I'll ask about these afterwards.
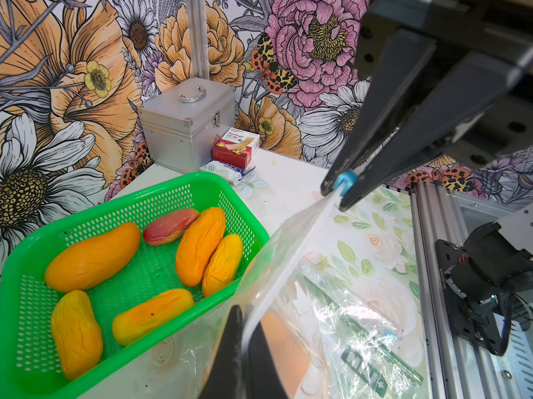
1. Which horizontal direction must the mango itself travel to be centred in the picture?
Right
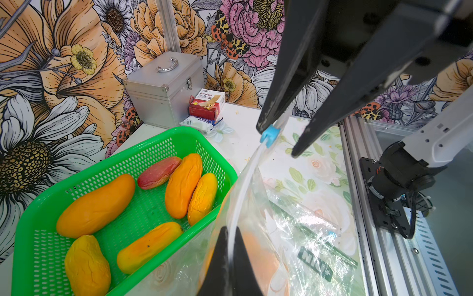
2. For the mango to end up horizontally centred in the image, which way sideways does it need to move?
Right
